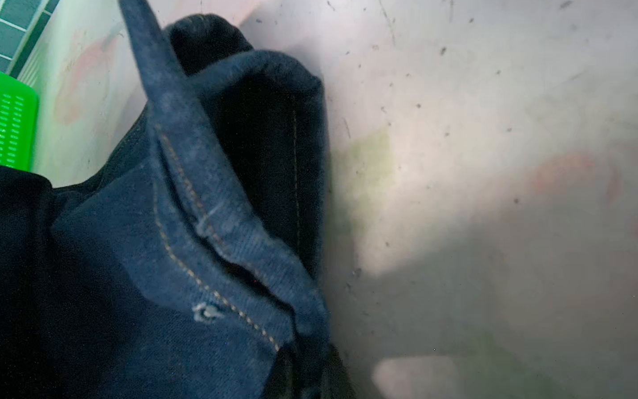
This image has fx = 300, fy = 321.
- Which is at less depth: the spot at pixel column 513, row 67 or the spot at pixel column 66, row 61? Answer in JSON.
- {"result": "spot at pixel column 513, row 67"}
- If I'm looking through this camera, how far away is the spot at pixel column 466, row 263 (centimeters)? Answer in JSON.
- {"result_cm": 8}
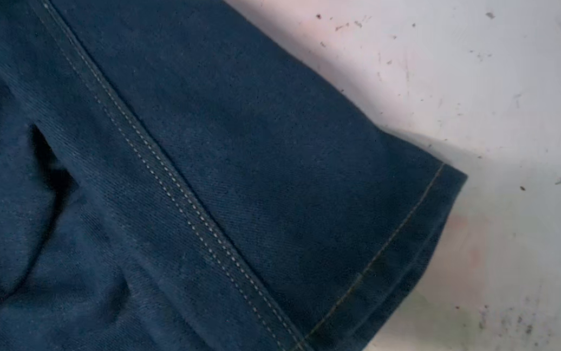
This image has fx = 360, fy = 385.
- Which is at less depth: the spot at pixel column 417, row 181 or the spot at pixel column 327, row 264? Answer in JSON.
- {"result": "spot at pixel column 327, row 264"}
- If I'm looking through this camera, how far away is the spot at pixel column 154, row 149 (centimeters)? Answer in JSON.
- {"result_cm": 18}
